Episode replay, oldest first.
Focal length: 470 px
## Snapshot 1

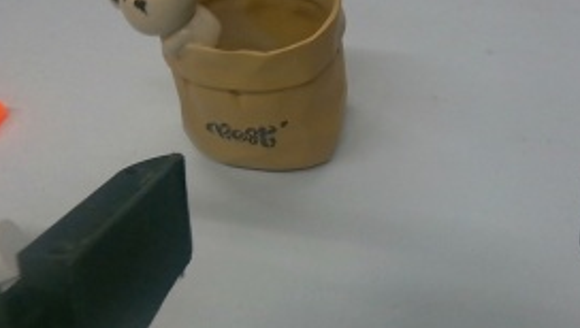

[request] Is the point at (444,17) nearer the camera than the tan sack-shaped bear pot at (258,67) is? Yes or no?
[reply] no
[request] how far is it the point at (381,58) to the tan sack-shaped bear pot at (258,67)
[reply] 117 millimetres
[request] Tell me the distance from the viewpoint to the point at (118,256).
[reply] 75 millimetres
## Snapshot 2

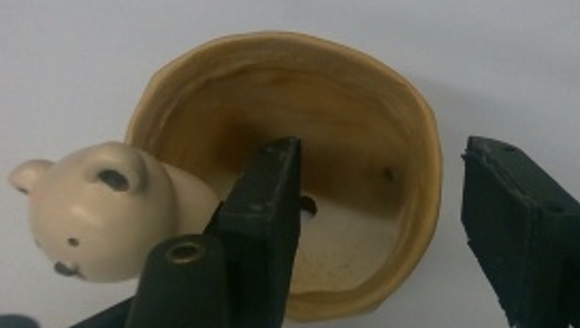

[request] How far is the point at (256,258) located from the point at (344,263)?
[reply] 106 millimetres
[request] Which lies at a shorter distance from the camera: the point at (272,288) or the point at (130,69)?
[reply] the point at (272,288)
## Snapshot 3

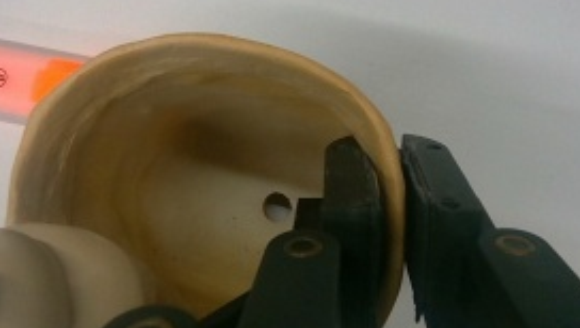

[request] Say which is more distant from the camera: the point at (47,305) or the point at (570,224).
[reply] the point at (570,224)
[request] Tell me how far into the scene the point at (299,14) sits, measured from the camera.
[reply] 165 millimetres
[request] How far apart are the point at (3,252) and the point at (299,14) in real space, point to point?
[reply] 119 millimetres
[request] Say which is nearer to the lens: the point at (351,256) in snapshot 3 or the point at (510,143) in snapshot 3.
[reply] the point at (351,256) in snapshot 3
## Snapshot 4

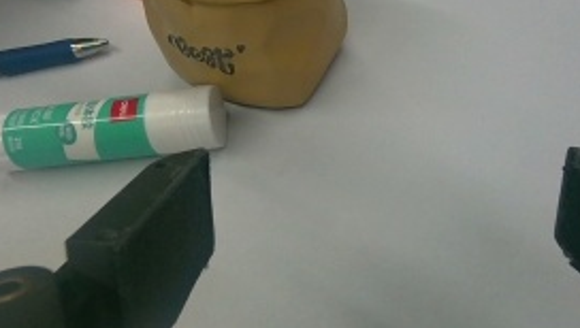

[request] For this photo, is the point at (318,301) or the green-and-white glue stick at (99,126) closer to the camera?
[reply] the point at (318,301)
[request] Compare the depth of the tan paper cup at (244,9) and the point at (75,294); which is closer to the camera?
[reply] the point at (75,294)
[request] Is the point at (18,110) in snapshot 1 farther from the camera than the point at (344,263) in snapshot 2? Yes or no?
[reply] yes
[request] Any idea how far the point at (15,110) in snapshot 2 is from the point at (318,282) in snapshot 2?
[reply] 150 millimetres
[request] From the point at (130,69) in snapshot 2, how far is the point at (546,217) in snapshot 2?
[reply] 185 millimetres
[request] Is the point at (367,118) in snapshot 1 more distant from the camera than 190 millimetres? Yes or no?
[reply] yes
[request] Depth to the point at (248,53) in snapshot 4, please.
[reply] 173 millimetres
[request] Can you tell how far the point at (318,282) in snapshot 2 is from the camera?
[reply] 174 millimetres
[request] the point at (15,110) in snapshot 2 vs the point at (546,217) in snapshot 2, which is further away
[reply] the point at (15,110) in snapshot 2
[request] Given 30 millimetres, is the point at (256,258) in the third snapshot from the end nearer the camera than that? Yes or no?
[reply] no
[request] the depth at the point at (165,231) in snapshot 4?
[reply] 79 millimetres
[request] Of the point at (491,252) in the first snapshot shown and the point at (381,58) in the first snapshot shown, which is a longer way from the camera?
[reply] the point at (381,58) in the first snapshot shown
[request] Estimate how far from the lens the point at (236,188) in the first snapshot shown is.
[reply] 231 millimetres
